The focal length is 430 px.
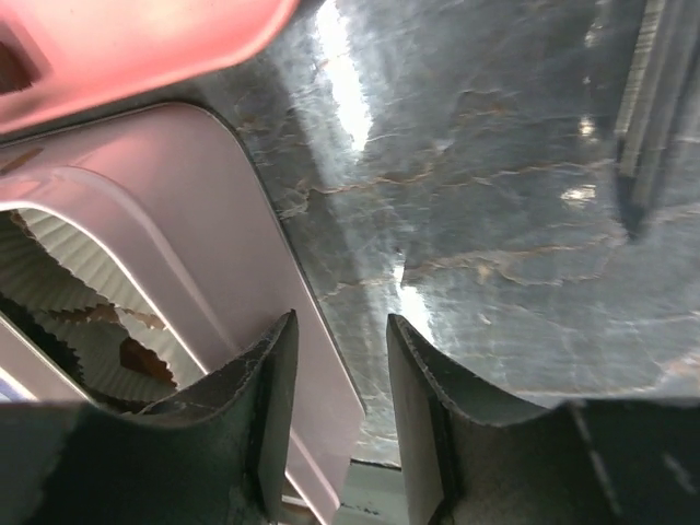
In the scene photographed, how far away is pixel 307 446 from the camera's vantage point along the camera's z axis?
0.534ft

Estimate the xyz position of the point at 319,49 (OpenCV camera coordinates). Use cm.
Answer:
(-0.7, -5.5, 10.9)

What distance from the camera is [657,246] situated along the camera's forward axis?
0.12m

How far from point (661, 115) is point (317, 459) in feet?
0.51

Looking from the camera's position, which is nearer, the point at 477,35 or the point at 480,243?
the point at 477,35

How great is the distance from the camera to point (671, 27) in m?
0.09

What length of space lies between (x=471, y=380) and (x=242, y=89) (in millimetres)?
99

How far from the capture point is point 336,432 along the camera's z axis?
18.5 centimetres

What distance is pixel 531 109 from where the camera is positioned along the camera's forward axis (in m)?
0.10

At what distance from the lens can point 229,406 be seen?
0.240ft

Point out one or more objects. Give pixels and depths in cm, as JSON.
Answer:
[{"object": "square tin", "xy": [220, 242], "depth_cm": 12.2}]

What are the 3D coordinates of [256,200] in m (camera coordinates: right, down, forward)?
(-0.030, -0.020, 0.139)

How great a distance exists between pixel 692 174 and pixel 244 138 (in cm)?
12.1

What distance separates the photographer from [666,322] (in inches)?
5.11

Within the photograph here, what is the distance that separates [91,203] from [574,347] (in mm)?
152

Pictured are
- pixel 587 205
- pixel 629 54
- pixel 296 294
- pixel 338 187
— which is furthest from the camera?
pixel 296 294

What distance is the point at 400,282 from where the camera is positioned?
0.15m
